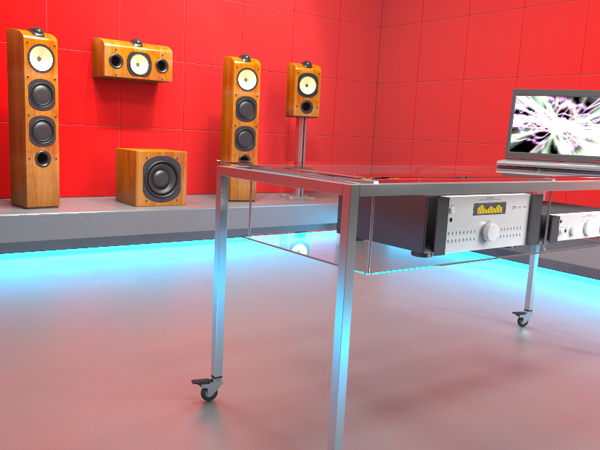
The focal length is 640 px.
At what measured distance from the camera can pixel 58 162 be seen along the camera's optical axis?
12.7ft

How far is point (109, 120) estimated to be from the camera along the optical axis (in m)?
4.56

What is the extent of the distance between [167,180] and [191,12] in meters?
1.42

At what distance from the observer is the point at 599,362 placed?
2357 millimetres

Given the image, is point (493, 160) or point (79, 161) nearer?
point (79, 161)

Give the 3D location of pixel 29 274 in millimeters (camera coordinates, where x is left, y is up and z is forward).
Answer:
(1371, -252, 3224)

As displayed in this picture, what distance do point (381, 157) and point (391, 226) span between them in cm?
446

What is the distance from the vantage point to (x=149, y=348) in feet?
7.39

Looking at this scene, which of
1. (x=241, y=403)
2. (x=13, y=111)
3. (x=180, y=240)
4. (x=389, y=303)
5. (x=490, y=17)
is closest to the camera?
(x=241, y=403)

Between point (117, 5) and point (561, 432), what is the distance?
13.0 ft

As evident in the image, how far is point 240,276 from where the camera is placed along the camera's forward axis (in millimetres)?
3417

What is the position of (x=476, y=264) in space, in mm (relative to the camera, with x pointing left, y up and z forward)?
(-1116, -251, 4097)

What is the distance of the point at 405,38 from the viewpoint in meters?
5.75

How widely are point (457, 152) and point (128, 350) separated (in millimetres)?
3800

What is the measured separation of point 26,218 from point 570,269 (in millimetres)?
3215

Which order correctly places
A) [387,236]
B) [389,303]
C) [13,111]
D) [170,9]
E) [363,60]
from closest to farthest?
1. [387,236]
2. [389,303]
3. [13,111]
4. [170,9]
5. [363,60]

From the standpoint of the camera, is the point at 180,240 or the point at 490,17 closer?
the point at 180,240

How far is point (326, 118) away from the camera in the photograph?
18.9 ft

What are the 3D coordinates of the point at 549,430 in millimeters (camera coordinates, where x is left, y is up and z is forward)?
(-687, -565, 1775)

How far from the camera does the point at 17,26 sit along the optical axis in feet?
13.5

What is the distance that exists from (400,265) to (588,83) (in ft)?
11.7

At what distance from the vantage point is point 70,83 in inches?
172

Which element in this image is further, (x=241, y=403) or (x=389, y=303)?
(x=389, y=303)
